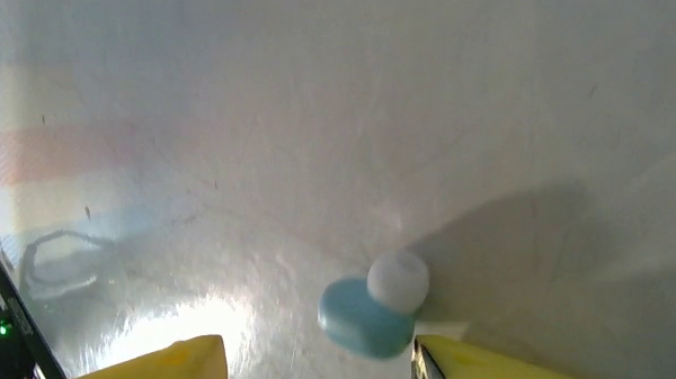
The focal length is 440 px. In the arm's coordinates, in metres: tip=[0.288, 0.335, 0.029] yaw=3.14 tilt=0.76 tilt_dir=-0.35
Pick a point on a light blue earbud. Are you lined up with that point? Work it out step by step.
Light blue earbud: pixel (368, 314)
Spot straight below the gripper: (327, 352)
Gap right in the picture ≈ 0.009 m
Gap up in the picture ≈ 0.011 m
Picture right, in the arm's axes = (cos(yaw), sin(yaw)) = (cos(3.14), sin(3.14)) = (-1.000, 0.002)
Picture up, in the arm's axes = (-sin(yaw), cos(yaw)) = (-0.002, -1.000)
Move = gap right × picture right + gap up × picture up = 0.009 × (-1.000, 0.002) + 0.011 × (-0.002, -1.000) = (-0.009, -0.011) m
Goal = tip + move = (0.288, 0.335) + (-0.009, -0.011) = (0.279, 0.324) m
Distance to move = √((-0.009)² + (-0.011)²) = 0.014 m
Lined up (within 0.02 m)? 0.014 < 0.02, so yes
